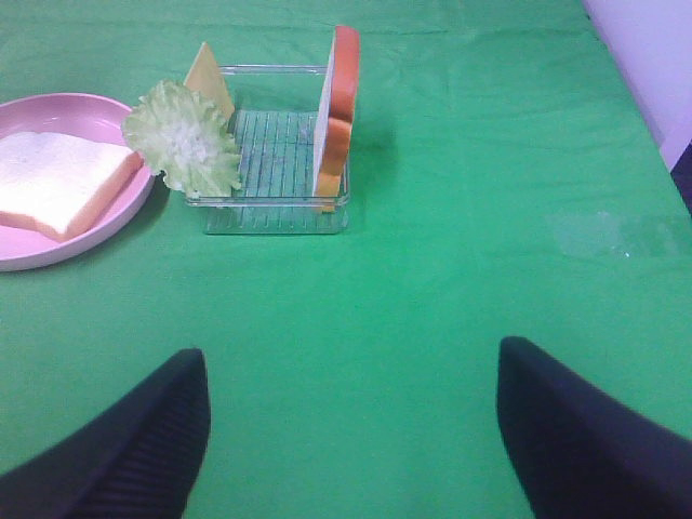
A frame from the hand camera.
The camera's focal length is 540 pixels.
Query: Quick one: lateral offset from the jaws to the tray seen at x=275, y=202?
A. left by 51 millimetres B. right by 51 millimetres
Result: A. left by 51 millimetres
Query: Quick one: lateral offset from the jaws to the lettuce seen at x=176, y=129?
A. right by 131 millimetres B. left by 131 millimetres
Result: B. left by 131 millimetres
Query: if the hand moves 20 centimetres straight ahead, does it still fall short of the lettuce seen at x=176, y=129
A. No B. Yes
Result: B. Yes
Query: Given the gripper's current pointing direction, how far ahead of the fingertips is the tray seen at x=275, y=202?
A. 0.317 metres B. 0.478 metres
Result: A. 0.317 metres
